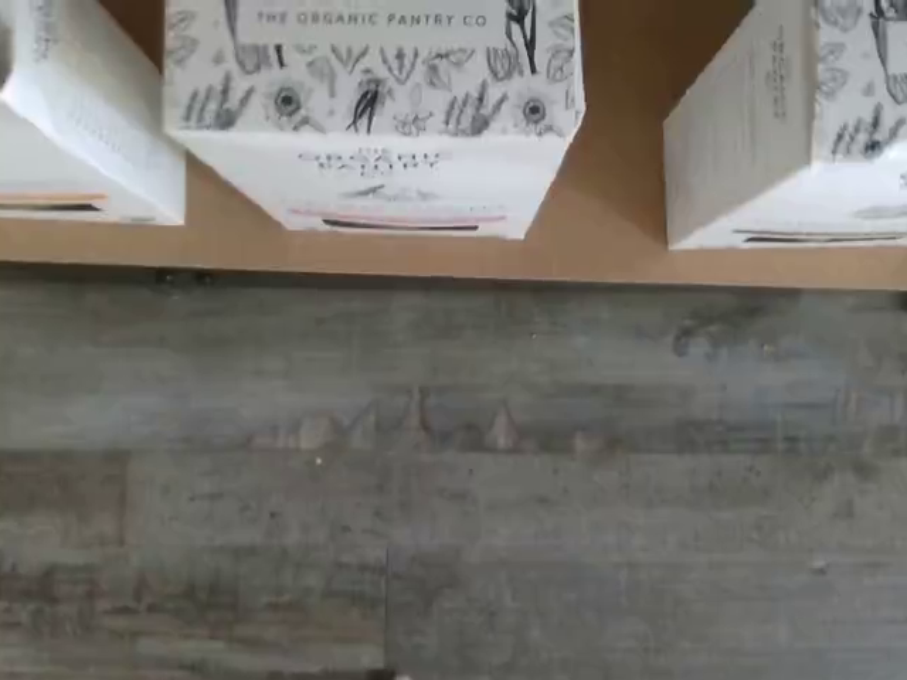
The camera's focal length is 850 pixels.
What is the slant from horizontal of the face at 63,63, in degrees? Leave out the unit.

87

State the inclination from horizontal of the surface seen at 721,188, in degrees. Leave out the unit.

89

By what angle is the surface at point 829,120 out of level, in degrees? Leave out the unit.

7

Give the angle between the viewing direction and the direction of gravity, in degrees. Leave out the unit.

0

